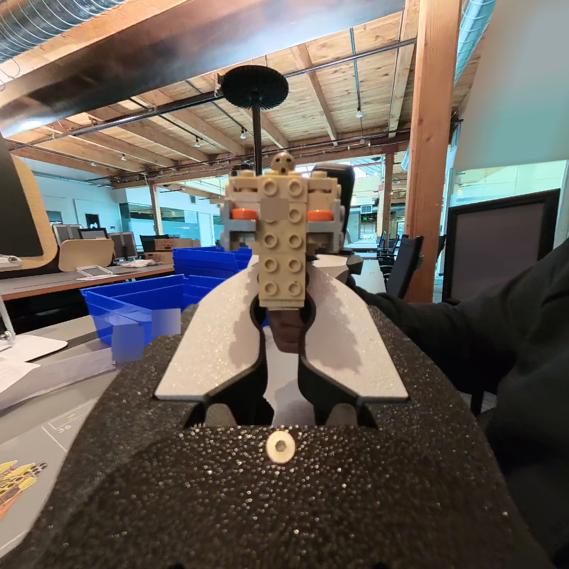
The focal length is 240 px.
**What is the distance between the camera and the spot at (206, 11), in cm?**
189.3

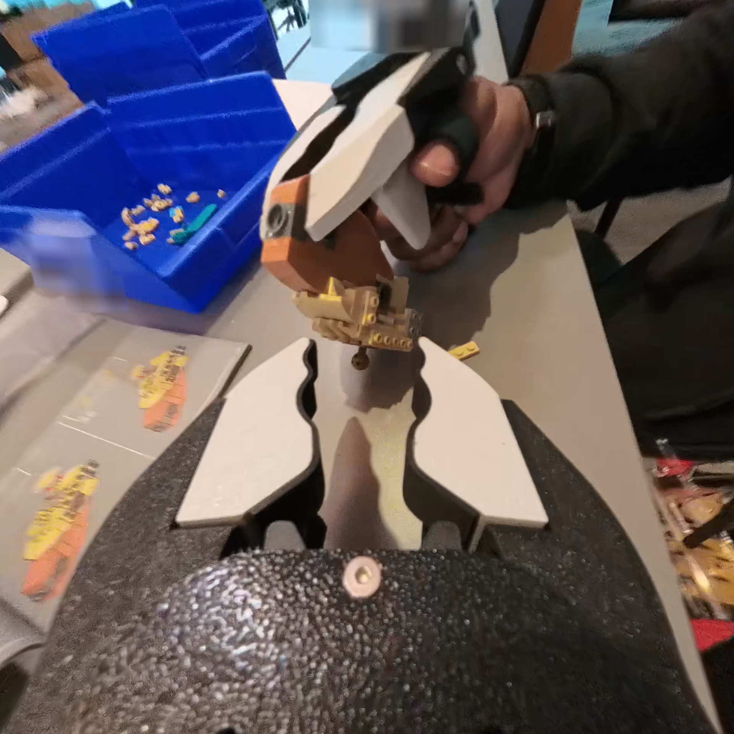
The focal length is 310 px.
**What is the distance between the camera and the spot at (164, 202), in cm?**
40.5

